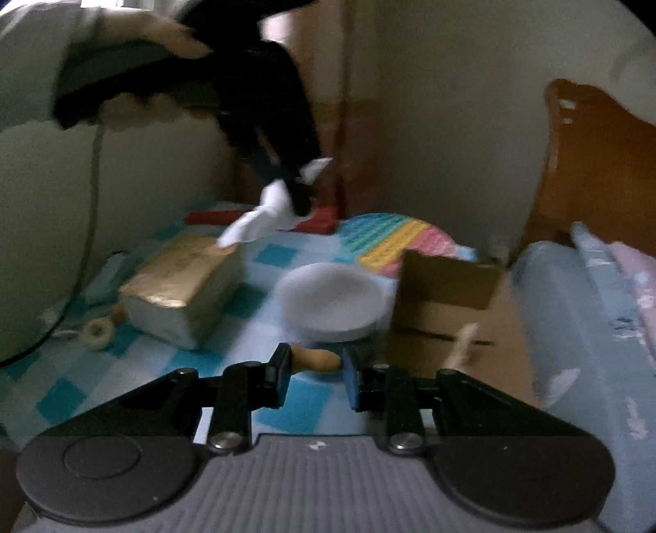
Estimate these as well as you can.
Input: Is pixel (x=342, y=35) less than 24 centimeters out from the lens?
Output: No.
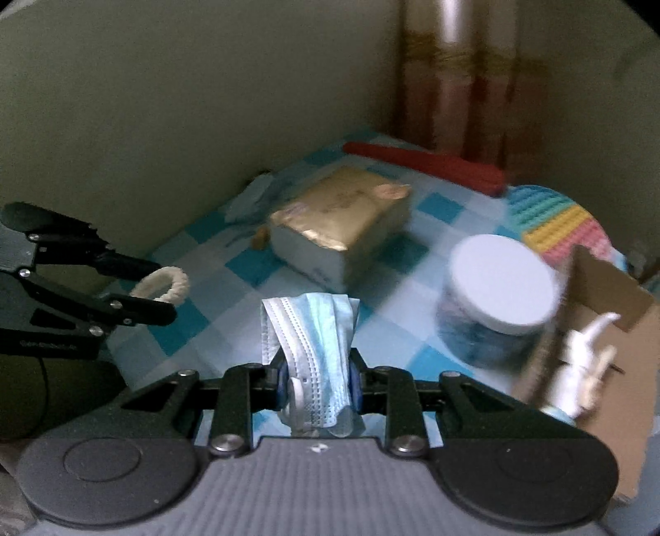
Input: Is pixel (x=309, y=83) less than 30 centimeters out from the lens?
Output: No.
